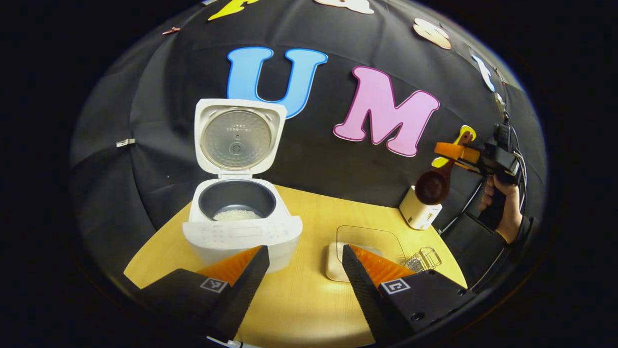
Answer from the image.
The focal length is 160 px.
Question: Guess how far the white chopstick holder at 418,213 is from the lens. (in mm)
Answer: 593 millimetres.

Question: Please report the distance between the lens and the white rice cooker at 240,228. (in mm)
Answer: 241 millimetres.

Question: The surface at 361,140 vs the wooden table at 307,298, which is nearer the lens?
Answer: The wooden table at 307,298.

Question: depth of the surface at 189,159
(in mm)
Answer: 603 millimetres.

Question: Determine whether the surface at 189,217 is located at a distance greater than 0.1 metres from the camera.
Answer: Yes.

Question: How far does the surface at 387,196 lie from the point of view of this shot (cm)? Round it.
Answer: 71 centimetres.

